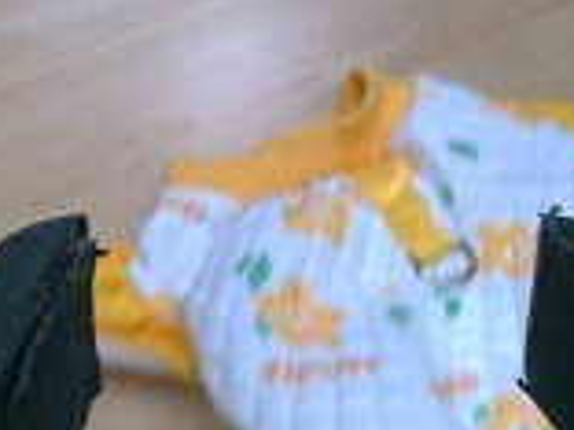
depth check: the shirt at (480, 336) vs point (388, 402), which is farther

That's the shirt at (480, 336).

Could you figure out which of point (38, 56) and point (137, 314) is farther away?

Point (38, 56) is further away.

If I drew a straight line from the shirt at (480, 336) to point (539, 203), how long would it be?

6.8 cm

So how far away from us is point (79, 207) in this picture?

Somewhere near 30.4 cm.

Quick one: depth of point (539, 203)?

Looks like 30.3 cm.

Which is further into the scene, point (244, 376) or point (443, 126)?

Point (443, 126) is deeper.

